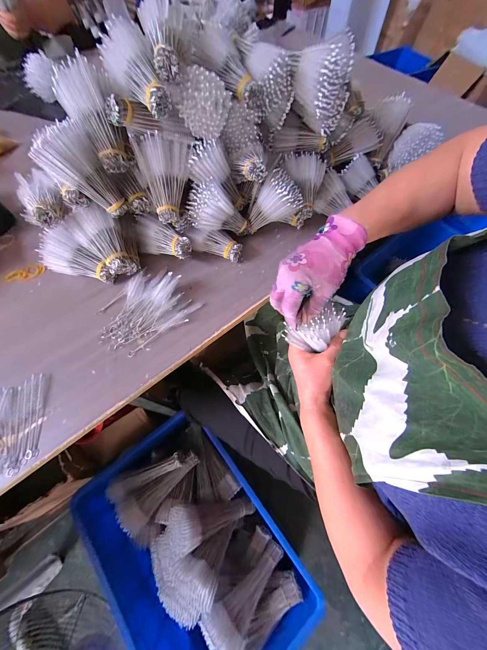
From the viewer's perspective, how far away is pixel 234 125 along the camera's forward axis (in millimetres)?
379

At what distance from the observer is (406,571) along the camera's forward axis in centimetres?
19.4

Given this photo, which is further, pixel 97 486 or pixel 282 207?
pixel 97 486

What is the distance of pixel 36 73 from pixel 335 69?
0.82 m

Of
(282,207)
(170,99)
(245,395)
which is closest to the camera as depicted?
(170,99)

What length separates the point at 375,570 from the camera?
222 mm

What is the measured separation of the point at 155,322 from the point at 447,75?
2.18 metres

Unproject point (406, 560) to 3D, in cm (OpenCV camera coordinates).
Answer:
(13.8, 19.9, 20.1)

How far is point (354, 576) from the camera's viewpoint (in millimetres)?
236

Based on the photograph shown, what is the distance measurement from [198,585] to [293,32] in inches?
71.75

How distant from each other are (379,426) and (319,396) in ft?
0.39

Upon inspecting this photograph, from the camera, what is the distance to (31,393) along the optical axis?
0.35 meters

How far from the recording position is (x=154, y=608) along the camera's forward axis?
2.075 ft

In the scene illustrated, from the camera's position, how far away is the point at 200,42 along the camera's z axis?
339 millimetres

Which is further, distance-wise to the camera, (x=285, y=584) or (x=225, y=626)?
(x=285, y=584)

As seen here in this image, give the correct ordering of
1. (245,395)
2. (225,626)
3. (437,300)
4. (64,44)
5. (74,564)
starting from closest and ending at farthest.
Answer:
1. (437,300)
2. (245,395)
3. (225,626)
4. (74,564)
5. (64,44)

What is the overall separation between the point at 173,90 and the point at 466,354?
463 mm

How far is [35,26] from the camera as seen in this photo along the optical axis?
0.73 m

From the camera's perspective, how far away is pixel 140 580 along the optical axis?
64.9cm

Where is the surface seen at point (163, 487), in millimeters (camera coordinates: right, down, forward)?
(-227, 459, 670)

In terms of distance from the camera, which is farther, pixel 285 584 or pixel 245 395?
pixel 285 584

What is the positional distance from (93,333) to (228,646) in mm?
738

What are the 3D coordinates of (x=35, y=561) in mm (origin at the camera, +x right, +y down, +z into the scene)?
(-588, 669, 670)
